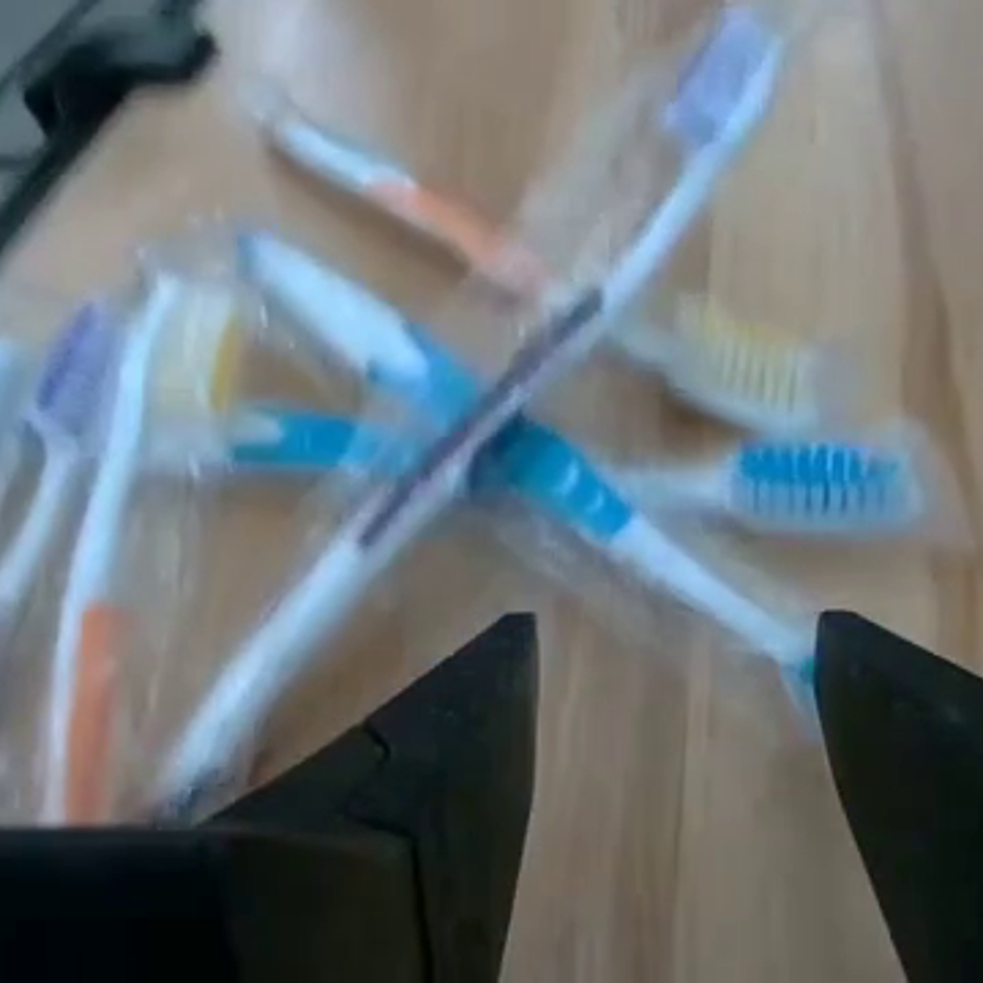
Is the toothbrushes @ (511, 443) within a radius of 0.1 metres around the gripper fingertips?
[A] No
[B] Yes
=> B
